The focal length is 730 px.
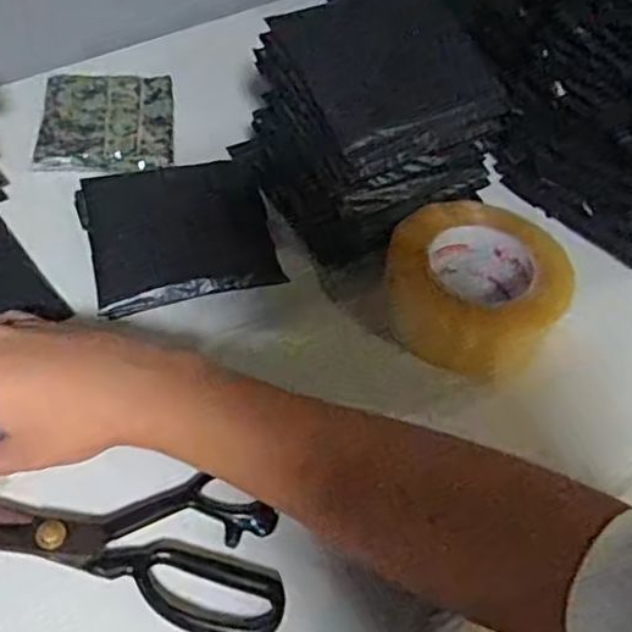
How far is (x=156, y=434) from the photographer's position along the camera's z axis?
0.38 m

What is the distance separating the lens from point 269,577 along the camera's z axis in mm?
420

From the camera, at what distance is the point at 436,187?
0.56 m

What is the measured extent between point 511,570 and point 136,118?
1.602 feet

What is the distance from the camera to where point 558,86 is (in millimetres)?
603

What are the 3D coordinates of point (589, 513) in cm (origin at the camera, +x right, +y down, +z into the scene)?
(13.1, 9.5, 37.2)

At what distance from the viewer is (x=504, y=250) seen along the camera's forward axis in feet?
1.87

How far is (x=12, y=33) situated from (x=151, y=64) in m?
0.17

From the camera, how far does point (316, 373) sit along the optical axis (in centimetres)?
53.8

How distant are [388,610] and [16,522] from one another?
226 millimetres

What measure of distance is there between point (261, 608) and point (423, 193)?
31.3 centimetres

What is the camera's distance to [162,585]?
0.41 m

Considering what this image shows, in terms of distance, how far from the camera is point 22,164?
608 millimetres

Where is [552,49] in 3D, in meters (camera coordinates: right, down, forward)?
(0.186, -0.215, 0.598)

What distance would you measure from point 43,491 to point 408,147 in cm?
38.9

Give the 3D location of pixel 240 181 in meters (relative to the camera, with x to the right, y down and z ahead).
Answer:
(-0.063, -0.111, 0.592)

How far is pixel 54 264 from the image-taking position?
54.8 centimetres
